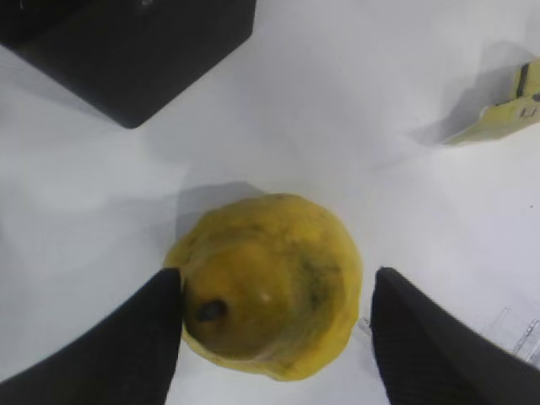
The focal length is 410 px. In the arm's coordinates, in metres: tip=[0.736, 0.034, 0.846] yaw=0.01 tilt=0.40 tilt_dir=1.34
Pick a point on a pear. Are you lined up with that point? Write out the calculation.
Pear: pixel (270, 286)
Going straight down, the gripper lands at: (277, 298)
Error right in the picture ≈ -0.003 m
Error up in the picture ≈ 0.006 m
Picture right, in the arm's axes = (cos(yaw), sin(yaw)) = (cos(0.01), sin(0.01)) = (1.000, 0.010)
Picture up, in the arm's axes = (-sin(yaw), cos(yaw)) = (-0.010, 1.000)
Move = error right * picture right + error up * picture up = -0.003 * (1.000, 0.010) + 0.006 * (-0.010, 1.000) = (-0.003, 0.006) m
Goal = tip + move = (0.736, 0.034) + (-0.003, 0.006) = (0.733, 0.040) m
Length of the move = sqrt((-0.003)^2 + 0.006^2) = 0.007 m
Lined up (within 0.02 m)? 0.007 < 0.02, so yes
